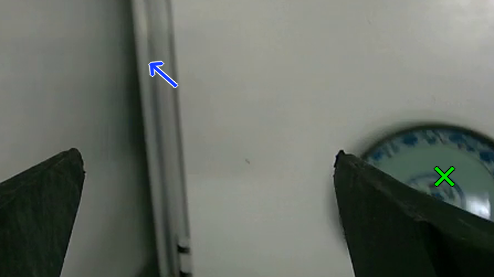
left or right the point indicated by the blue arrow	left
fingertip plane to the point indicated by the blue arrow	24 cm
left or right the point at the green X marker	right
